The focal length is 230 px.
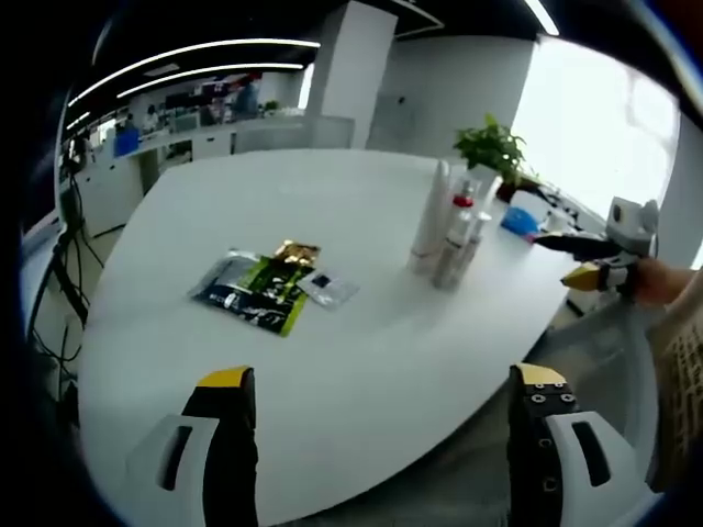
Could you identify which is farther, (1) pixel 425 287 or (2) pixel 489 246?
(2) pixel 489 246

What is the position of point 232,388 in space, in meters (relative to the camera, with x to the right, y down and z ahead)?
(-0.061, 0.050, 0.076)

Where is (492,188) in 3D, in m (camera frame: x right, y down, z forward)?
(0.592, -0.411, 1.007)

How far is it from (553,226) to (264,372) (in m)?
1.192

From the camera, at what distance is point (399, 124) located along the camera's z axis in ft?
9.195

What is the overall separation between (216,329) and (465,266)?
359 mm

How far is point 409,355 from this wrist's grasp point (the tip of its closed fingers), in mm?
142

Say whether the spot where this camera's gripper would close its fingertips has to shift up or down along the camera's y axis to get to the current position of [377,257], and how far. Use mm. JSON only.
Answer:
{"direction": "up", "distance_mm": 72}

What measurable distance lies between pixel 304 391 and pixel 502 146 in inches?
43.64

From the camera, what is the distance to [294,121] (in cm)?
103.8

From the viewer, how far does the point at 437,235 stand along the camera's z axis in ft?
1.120

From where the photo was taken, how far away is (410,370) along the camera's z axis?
0.774ft

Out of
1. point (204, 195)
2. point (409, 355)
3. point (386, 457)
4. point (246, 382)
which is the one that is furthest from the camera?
point (204, 195)

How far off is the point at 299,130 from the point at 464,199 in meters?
1.127

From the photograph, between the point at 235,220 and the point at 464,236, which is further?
the point at 235,220

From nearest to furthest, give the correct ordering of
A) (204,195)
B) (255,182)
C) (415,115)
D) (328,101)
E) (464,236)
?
(464,236) < (204,195) < (255,182) < (328,101) < (415,115)

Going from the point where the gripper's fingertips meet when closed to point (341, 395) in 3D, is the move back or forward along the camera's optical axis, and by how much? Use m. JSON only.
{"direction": "forward", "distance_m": 0.075}

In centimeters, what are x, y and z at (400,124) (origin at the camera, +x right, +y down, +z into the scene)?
(36.5, -204.3, 279.3)

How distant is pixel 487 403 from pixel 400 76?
3696 mm

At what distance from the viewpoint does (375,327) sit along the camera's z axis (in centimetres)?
27.4

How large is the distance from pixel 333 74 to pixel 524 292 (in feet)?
9.073

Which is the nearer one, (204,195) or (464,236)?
(464,236)

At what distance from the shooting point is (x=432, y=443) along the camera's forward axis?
0.564ft

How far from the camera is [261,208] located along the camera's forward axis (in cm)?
45.2

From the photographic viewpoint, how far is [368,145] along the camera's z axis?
3.336 meters

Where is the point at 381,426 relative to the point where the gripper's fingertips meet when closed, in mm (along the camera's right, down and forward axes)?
(9, 95, 57)

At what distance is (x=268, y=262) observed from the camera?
12.67 inches
